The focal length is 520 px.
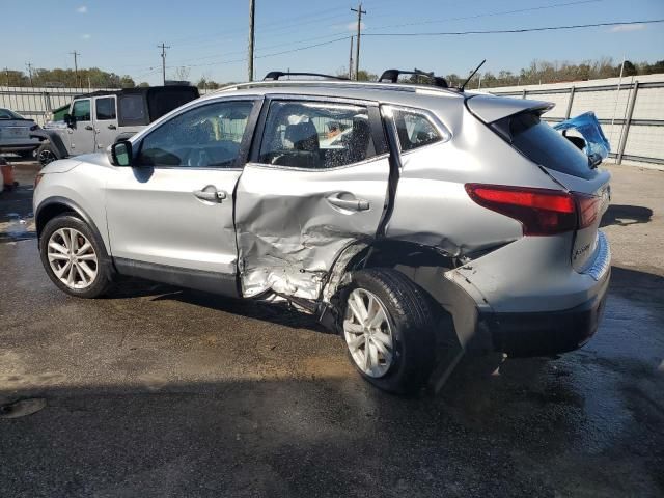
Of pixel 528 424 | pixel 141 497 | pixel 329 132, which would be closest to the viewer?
pixel 141 497

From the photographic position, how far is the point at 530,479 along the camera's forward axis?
2439mm

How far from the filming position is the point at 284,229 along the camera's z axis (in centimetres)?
342

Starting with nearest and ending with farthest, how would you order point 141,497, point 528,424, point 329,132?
1. point 141,497
2. point 528,424
3. point 329,132

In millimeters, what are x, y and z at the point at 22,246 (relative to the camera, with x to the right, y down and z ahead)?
(-3876, -32, 6453)

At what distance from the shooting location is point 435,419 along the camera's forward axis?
291 centimetres

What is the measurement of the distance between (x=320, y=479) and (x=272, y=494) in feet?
0.78

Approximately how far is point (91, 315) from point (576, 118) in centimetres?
819

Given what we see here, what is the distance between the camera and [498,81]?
142ft

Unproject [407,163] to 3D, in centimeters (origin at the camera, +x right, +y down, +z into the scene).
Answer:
(43, -49, 297)

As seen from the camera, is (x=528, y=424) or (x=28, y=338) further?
(x=28, y=338)

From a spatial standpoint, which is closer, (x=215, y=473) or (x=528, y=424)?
(x=215, y=473)

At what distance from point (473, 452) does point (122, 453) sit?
1758 mm

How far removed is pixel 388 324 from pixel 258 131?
1600 mm

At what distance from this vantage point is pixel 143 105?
1095 centimetres

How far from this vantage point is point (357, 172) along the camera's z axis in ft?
10.2

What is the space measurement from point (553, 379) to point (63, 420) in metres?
2.99

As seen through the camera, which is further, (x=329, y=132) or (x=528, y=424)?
(x=329, y=132)

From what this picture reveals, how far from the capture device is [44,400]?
2.99 meters

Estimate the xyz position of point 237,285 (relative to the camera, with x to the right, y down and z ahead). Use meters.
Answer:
(-0.67, 0.26, 3.66)

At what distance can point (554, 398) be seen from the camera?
3174mm

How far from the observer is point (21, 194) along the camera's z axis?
407 inches

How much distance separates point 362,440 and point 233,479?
70 centimetres
